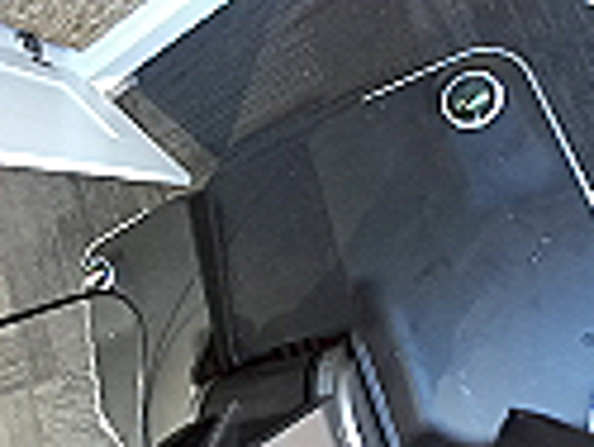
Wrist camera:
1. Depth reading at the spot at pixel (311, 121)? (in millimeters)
772
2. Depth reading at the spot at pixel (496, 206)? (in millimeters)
384
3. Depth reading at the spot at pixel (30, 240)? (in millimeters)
1113
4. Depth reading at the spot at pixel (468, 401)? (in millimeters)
375
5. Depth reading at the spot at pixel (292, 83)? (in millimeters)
788
